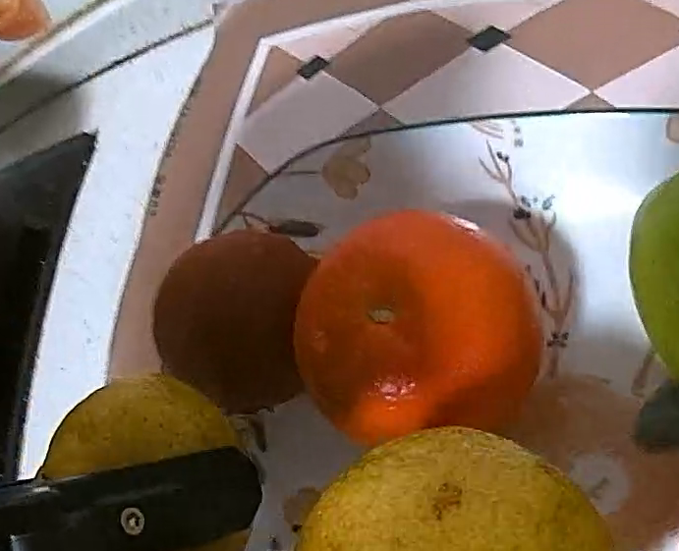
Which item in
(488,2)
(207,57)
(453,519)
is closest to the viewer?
(453,519)

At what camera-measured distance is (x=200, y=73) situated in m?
0.319

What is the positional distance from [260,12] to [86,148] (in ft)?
0.458

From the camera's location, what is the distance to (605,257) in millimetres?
163

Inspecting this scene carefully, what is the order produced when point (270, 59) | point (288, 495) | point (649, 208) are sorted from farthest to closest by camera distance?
point (270, 59) > point (288, 495) > point (649, 208)

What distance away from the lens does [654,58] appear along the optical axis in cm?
18.3

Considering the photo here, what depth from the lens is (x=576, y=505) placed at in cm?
8.7

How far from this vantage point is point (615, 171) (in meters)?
0.160

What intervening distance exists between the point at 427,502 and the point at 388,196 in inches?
5.16

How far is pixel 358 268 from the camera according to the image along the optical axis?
145 mm

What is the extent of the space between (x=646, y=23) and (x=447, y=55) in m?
0.078

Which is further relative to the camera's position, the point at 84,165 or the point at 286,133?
the point at 84,165

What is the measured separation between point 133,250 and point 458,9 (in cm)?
19.0

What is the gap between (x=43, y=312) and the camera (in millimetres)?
339

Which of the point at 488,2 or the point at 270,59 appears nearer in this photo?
the point at 488,2

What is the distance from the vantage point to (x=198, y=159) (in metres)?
0.292

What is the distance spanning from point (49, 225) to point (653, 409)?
1.154ft

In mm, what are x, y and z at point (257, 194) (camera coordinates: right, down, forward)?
(-30, -30, 219)

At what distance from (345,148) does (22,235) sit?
0.279 meters

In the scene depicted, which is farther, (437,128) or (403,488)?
(437,128)

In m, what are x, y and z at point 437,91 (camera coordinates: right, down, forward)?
(0.035, -0.072, 0.226)

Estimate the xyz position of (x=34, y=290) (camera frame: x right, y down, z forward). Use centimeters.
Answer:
(-18.8, 0.0, 34.2)

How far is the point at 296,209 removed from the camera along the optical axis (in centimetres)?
21.8
